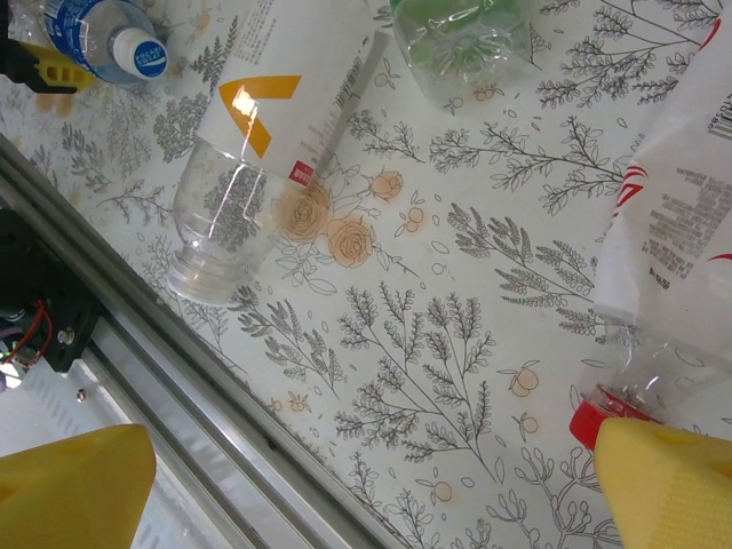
Looking through the back of a transparency of this image, is the red-capped bottle at pixel (669, 240) on the right or left of the green bottle at pixel (463, 39)?

Left.

If the green bottle at pixel (463, 39) tows the red-capped bottle at pixel (669, 240) behind it, which way is the pair heading in the image, right or left?

Left.

